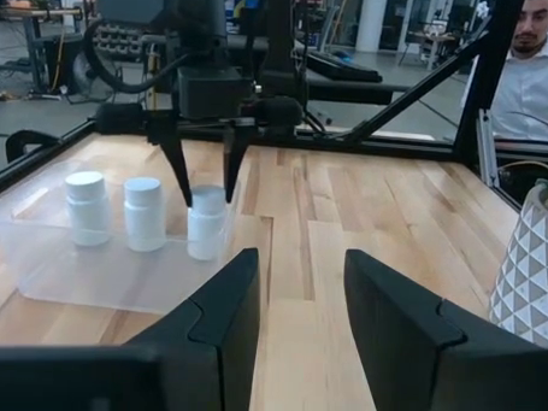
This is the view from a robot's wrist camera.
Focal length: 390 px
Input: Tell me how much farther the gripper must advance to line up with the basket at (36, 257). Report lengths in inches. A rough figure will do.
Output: 7
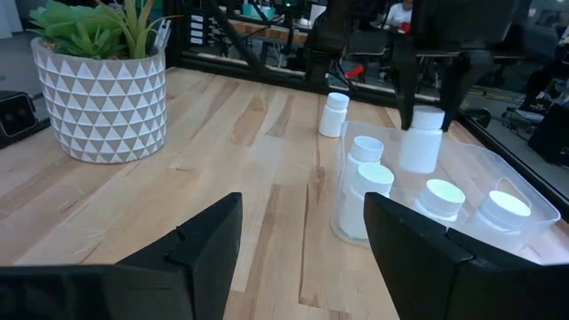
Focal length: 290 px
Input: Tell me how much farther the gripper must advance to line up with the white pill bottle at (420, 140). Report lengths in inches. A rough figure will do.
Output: 8
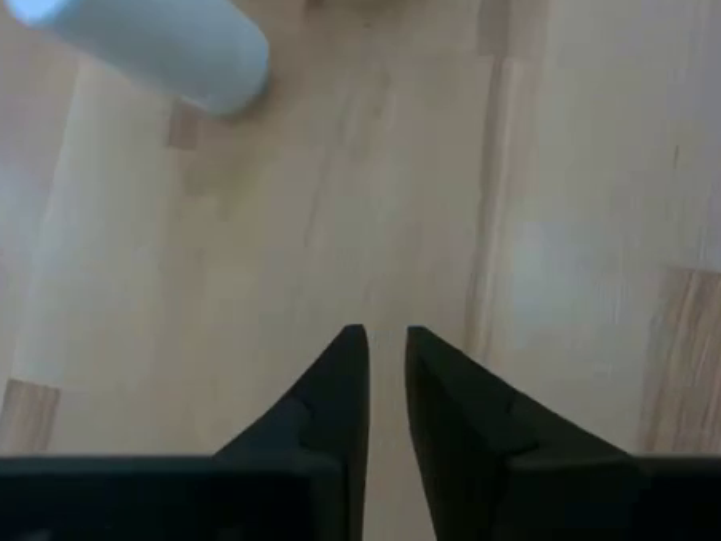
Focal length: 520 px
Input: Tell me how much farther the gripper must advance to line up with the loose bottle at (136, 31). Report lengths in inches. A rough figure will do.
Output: 2
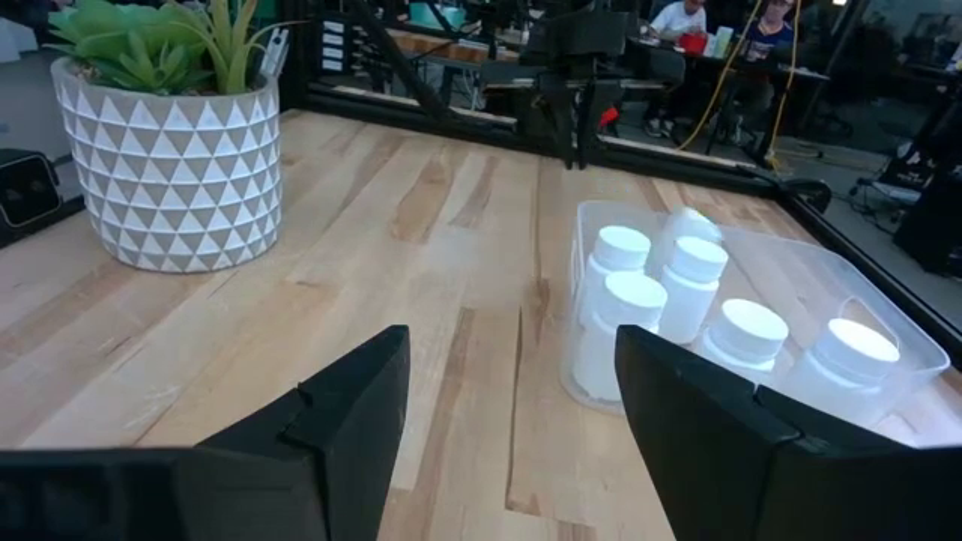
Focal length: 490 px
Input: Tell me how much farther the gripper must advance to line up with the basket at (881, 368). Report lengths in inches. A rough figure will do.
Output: 5
